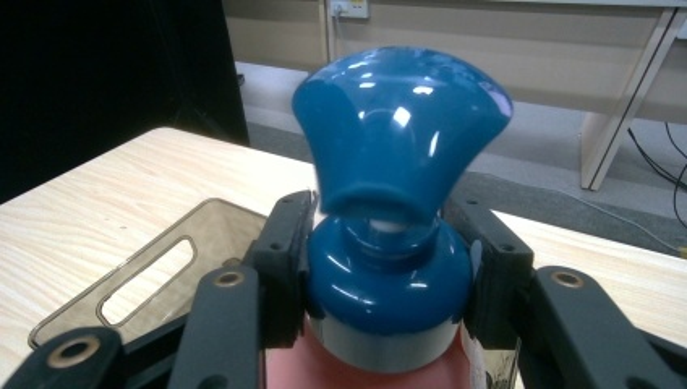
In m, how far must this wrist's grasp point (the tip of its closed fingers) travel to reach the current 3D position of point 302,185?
0.350

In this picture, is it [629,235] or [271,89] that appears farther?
[271,89]

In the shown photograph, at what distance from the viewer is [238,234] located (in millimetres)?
328

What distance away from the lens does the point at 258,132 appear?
1.999 metres

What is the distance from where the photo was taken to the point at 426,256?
0.072 m

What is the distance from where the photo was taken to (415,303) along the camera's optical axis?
70 mm

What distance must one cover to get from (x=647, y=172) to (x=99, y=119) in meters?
2.149

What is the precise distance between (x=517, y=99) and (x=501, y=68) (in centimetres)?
14.0

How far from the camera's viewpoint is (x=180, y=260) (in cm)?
35.9

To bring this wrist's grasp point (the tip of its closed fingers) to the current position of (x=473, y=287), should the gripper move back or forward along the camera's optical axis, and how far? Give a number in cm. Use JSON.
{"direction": "back", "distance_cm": 3.2}

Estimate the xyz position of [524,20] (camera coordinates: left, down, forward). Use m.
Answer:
(-0.626, -0.602, 1.208)

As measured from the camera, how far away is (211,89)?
1.430 meters

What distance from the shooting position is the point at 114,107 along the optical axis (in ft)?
3.887

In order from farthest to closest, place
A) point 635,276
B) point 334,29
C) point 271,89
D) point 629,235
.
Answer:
point 271,89
point 334,29
point 629,235
point 635,276

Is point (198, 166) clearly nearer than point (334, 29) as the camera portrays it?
Yes

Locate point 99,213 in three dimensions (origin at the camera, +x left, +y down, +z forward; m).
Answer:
(0.296, 0.023, 0.426)

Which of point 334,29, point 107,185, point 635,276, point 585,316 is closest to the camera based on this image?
point 585,316

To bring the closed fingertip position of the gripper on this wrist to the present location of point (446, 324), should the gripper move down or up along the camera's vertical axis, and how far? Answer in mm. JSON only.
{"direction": "down", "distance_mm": 21}

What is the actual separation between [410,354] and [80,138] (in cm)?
133.6

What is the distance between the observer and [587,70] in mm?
1210

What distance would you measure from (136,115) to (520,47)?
1415 mm

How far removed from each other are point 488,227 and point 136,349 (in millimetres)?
77

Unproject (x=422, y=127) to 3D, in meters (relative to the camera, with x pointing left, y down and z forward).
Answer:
(-0.013, -0.011, 0.059)

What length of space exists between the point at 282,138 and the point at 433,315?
75.56 inches

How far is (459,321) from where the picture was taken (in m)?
0.079

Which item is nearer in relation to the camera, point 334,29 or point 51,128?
point 51,128

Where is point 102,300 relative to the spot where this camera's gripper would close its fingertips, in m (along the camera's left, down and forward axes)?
(0.178, 0.069, 0.134)
